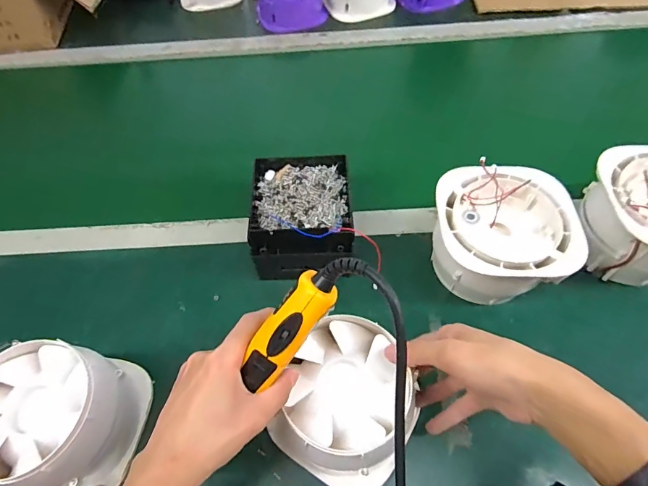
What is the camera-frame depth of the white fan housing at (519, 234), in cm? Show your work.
Opposite edges: (432, 238), (586, 238)
Actual span across the line of sight: about 17.5 cm
Span in pixels = 586 - 432 = 154 px
Focal length: about 400 px
Distance from the camera = focal length * actual span / span in pixels = 400 * 17.5 / 154 = 45.5 cm
